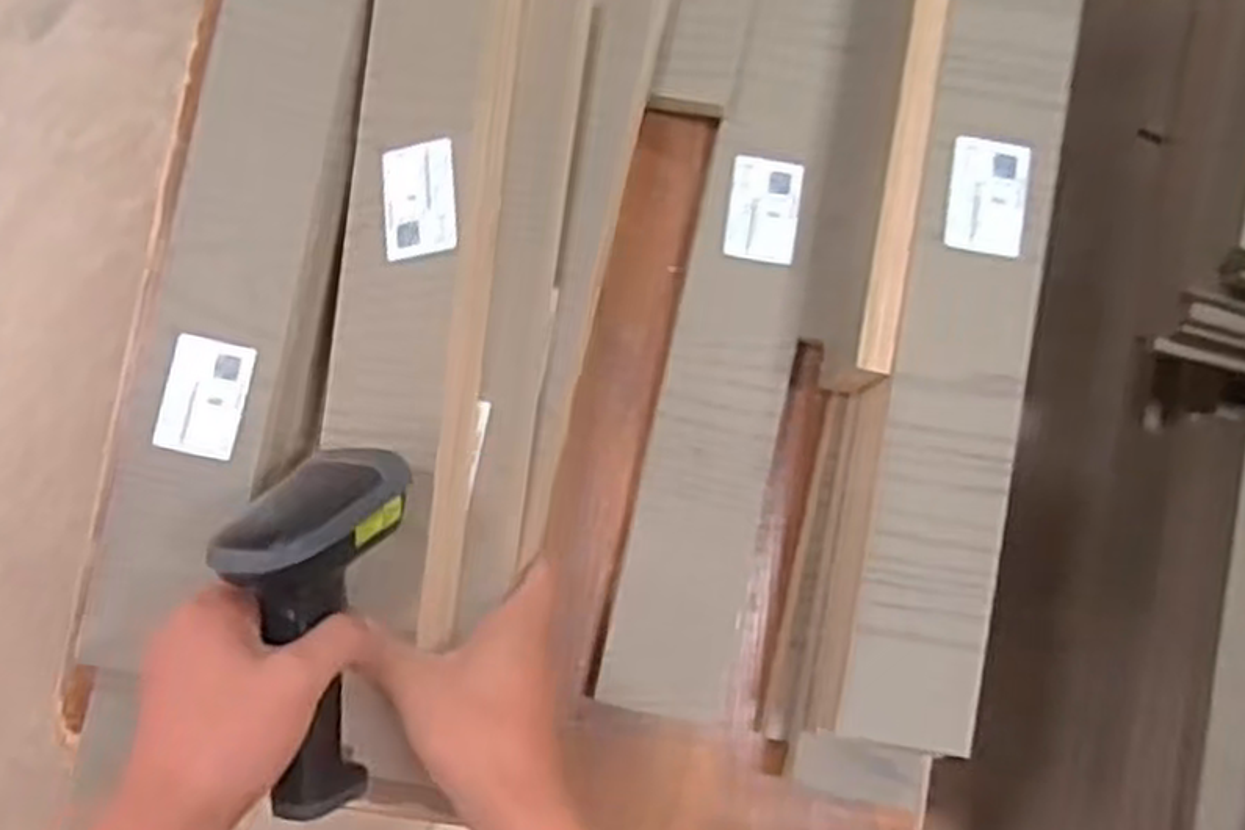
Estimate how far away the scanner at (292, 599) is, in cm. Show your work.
Edges: (334, 448), (280, 819)
True size ≈ 17.1 cm
Size in the image = √((334 - 280)² + (819 - 448)²) = 375 px
Focal length ≈ 1130 px
Distance from the camera = focal length × true size / size in the image = 1130 × 17.1 / 375 = 51.5 cm
